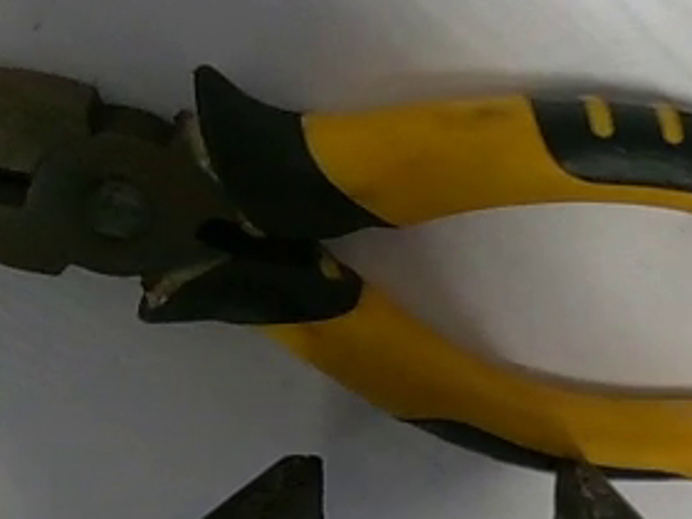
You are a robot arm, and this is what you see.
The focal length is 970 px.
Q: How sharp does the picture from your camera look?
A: Somewhat soft and blurry
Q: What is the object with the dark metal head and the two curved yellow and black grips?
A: It is a pair of pliers.
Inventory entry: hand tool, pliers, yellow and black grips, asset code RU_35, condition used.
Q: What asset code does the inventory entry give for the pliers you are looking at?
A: RU_35
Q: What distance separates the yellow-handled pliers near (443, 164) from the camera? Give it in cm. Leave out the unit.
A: 11.5
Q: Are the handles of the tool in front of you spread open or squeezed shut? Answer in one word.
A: Open
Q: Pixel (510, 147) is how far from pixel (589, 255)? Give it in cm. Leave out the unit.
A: 3.1
